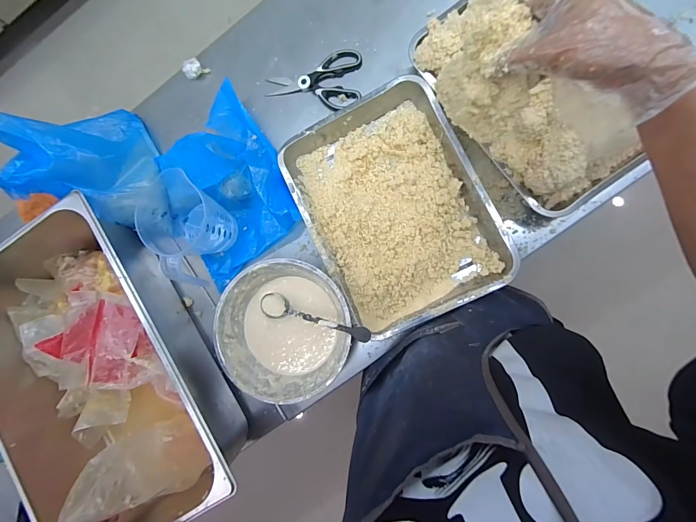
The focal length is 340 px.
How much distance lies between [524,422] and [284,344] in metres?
0.45

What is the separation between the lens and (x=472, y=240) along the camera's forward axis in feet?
1.88

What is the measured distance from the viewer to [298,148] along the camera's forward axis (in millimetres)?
630

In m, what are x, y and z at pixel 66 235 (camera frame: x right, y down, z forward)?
(-0.542, -0.049, 0.649)

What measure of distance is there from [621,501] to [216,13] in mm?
2602

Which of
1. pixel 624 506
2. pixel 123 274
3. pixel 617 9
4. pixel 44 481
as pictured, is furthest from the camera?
pixel 44 481

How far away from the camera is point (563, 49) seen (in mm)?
268

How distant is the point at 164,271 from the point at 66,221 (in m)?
0.21

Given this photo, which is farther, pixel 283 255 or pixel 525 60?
pixel 283 255

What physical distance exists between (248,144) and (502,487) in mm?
600

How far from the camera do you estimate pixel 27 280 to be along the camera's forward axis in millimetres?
613

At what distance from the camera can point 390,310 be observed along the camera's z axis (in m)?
0.57

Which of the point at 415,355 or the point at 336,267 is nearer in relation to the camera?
the point at 415,355

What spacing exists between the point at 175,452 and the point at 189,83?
68.1 cm

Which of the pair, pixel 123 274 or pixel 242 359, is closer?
pixel 123 274

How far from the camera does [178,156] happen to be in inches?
24.19

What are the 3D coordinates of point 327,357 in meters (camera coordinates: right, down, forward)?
(-0.036, 0.169, 0.590)

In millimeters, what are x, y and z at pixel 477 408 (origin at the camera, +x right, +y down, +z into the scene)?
(108, 123, 282)

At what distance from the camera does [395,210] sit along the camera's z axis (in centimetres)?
57.8

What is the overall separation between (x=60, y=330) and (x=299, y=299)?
38.5cm

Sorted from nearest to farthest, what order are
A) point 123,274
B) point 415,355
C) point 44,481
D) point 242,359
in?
point 415,355, point 123,274, point 242,359, point 44,481

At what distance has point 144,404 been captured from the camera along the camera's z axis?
624 mm

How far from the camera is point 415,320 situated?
54.3cm
